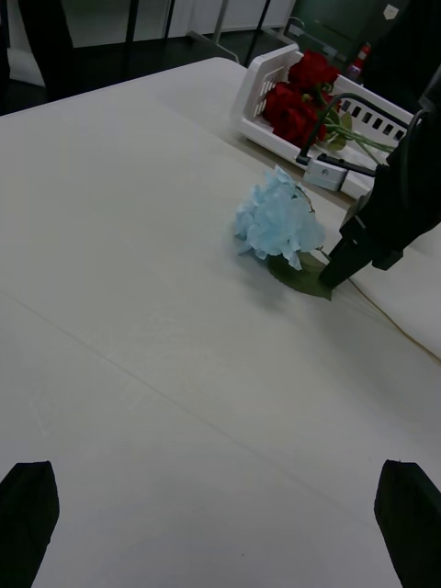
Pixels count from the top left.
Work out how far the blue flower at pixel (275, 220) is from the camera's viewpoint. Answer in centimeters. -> 39.6 centimeters
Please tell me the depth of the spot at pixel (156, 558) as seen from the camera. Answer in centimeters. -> 21.6 centimeters
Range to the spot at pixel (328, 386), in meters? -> 0.345 meters
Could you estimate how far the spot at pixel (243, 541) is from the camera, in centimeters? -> 23.7 centimeters
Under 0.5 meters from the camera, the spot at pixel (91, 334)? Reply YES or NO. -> YES
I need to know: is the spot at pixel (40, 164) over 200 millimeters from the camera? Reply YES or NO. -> YES
